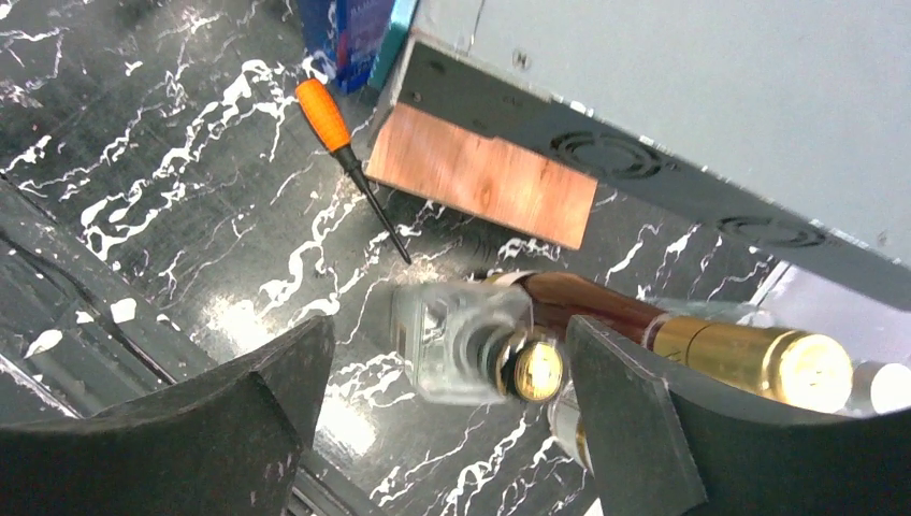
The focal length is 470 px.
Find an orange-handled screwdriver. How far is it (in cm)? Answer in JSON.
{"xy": [317, 104], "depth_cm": 40.4}
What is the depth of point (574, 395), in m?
0.434
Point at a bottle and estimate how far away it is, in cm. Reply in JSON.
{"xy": [482, 357], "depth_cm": 23.5}
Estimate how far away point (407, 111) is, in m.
0.435
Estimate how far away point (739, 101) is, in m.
0.142
